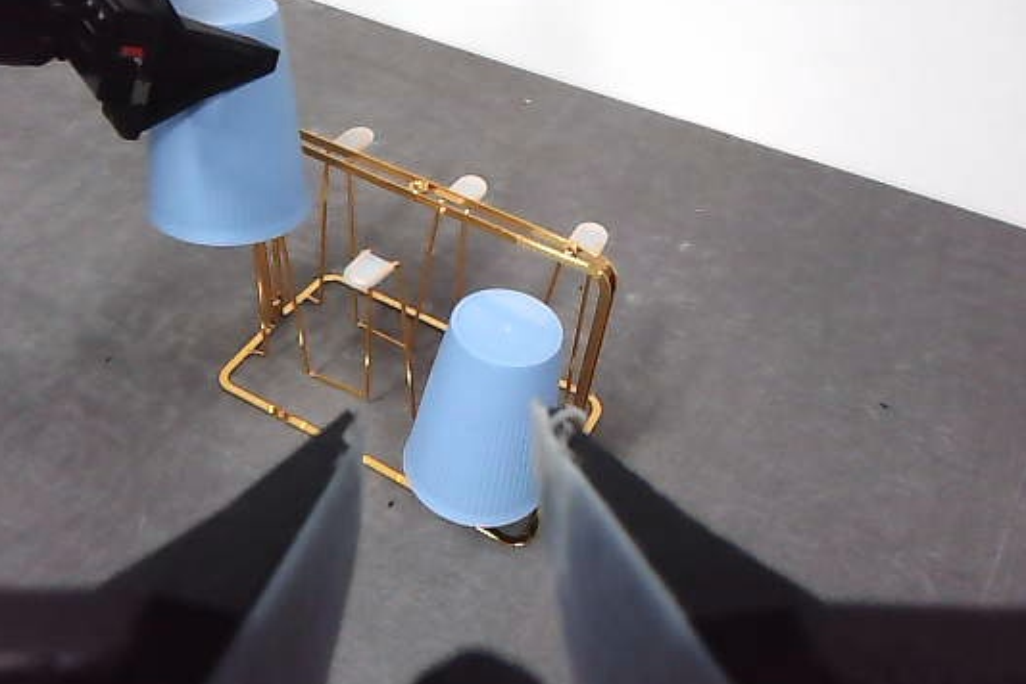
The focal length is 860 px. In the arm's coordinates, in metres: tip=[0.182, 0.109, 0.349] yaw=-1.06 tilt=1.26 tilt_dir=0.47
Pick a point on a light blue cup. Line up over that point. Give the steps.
Light blue cup: at (469, 458)
Where the gripper would land: below the picture
Offset right in the picture ≈ 0.032 m
Offset up in the picture ≈ 0.185 m
Picture right, in the arm's axes = (cos(yaw), sin(yaw)) = (cos(-1.06), sin(-1.06)) = (0.489, -0.872)
Picture up, in the arm's axes = (-sin(yaw), cos(yaw)) = (0.872, 0.489)
Move = offset right · picture right + offset up · picture up = 0.032 · (0.489, -0.872) + 0.185 · (0.872, 0.489) = (0.177, 0.063) m
New position = tip + move = (0.182, 0.109) + (0.177, 0.063) = (0.359, 0.172) m
Length of the move = √(0.177² + 0.063²) = 0.188 m
Lined up to begin with (within 0.02 m)? 0.188 ≥ 0.02, so no
